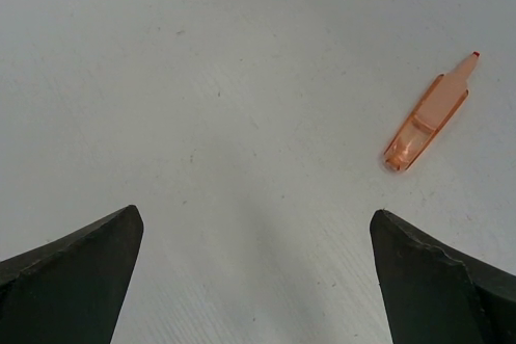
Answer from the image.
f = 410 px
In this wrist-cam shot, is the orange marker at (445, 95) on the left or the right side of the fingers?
Right
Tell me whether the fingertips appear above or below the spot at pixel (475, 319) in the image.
Above
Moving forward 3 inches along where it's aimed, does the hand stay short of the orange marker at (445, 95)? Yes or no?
Yes
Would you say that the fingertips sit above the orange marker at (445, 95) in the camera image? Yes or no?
No
